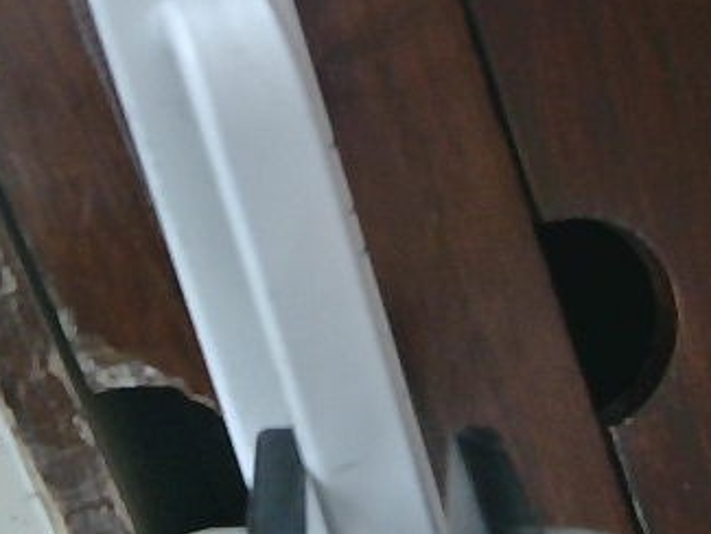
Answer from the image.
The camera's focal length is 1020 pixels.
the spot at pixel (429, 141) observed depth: 17.0 cm
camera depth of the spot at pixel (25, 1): 15.3 cm
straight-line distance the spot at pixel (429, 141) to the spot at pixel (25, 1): 6.8 cm
